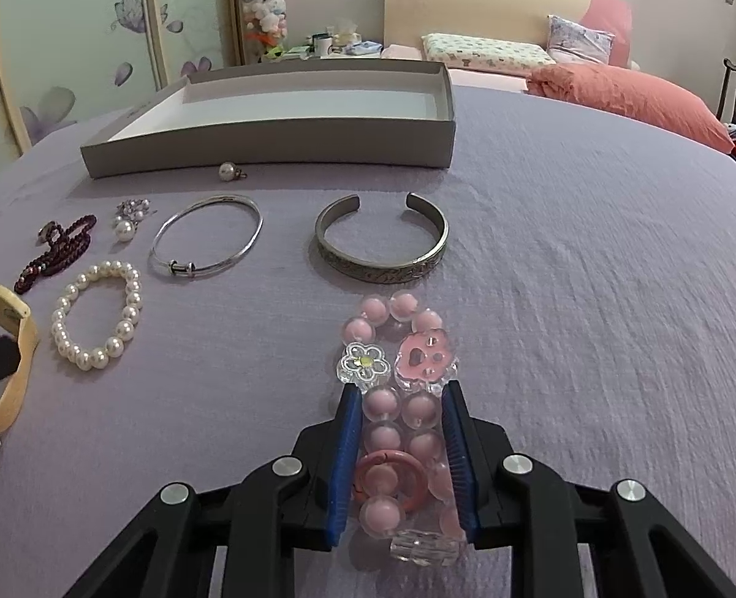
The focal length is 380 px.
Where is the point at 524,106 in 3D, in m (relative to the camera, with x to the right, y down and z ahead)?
(0.169, -0.214, 0.352)

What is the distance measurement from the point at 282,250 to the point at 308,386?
0.081m

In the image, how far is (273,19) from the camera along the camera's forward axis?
1588 mm

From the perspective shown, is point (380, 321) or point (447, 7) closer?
point (380, 321)

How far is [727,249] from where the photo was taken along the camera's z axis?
0.189 meters

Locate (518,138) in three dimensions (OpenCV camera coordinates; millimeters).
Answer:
(127, -139, 286)

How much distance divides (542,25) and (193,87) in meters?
2.082

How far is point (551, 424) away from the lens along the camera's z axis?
0.396 feet

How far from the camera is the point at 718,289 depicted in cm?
16.2

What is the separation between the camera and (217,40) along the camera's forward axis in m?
1.586

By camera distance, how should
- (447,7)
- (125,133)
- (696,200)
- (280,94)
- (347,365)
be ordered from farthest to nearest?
(447,7)
(280,94)
(125,133)
(696,200)
(347,365)

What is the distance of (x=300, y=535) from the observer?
0.062 m

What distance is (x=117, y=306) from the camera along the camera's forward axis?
6.61 inches

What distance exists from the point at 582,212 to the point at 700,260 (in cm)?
9.6

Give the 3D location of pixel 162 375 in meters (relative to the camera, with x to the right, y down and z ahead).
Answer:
(-0.088, 0.032, 0.141)

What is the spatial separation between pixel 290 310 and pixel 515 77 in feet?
5.815

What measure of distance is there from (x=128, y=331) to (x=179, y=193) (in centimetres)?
12.6

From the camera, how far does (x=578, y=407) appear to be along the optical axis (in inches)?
4.90

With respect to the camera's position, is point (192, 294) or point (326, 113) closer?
point (192, 294)

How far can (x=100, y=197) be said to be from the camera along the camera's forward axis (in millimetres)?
249

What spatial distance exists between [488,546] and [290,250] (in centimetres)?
16.1

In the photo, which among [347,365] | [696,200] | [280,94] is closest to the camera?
[347,365]
